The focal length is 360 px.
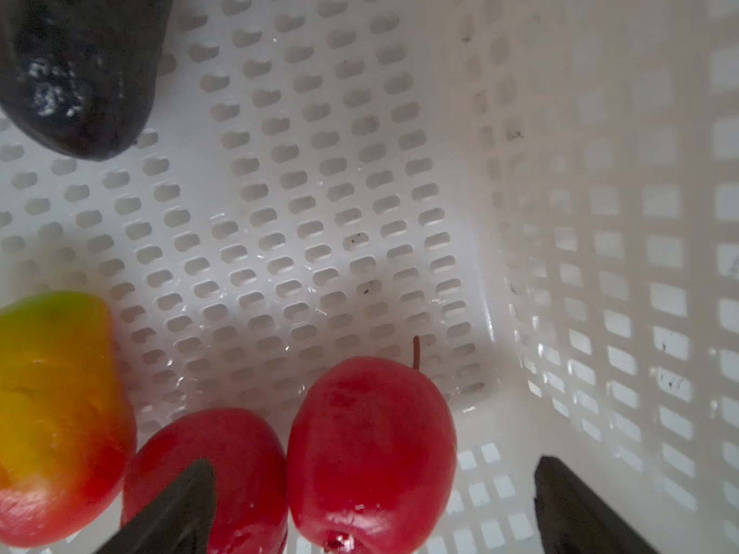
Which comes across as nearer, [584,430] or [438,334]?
[584,430]

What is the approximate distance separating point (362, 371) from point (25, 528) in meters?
0.12

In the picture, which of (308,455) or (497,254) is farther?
(497,254)

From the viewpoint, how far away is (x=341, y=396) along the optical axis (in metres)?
0.12

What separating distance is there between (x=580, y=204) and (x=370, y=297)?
0.278 ft

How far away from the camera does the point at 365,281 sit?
152 millimetres

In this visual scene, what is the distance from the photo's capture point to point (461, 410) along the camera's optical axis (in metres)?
0.17

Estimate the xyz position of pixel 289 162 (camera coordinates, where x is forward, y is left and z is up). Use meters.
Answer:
(0.139, 0.030, 0.041)

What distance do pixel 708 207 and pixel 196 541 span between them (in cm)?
12.6

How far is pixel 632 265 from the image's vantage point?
85 millimetres

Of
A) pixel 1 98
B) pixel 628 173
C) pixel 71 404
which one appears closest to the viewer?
pixel 628 173

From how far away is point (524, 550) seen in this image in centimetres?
12.2

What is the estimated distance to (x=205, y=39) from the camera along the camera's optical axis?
12.8 cm

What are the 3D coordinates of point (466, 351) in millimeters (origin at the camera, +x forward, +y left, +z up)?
(161, -44, -31)

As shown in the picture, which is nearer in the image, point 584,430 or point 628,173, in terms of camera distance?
point 628,173

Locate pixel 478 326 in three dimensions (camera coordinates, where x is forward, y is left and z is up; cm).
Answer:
(15.7, -4.8, -2.0)

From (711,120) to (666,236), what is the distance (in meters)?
0.02

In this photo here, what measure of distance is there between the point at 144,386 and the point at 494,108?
0.567ft

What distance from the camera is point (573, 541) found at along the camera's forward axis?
0.255 ft

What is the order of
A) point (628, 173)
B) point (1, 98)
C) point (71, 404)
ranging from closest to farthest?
point (628, 173)
point (1, 98)
point (71, 404)

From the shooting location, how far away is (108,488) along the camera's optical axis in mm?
133

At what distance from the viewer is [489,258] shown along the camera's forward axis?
145 millimetres

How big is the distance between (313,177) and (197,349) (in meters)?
0.09
